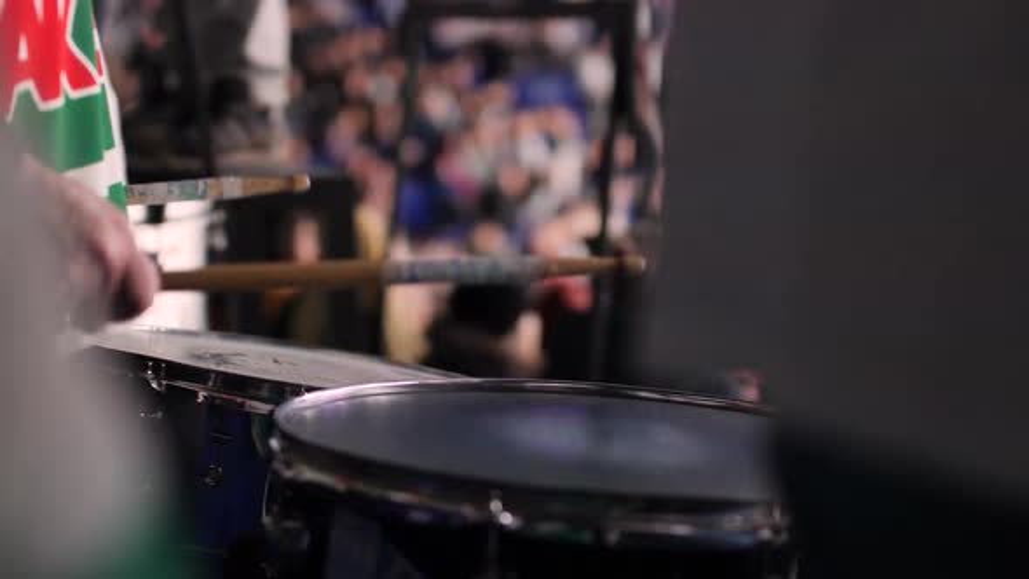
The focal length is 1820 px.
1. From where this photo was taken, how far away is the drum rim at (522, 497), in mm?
1073 mm
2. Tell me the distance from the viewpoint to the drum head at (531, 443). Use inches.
47.1 in
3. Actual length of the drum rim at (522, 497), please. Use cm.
30.6 cm
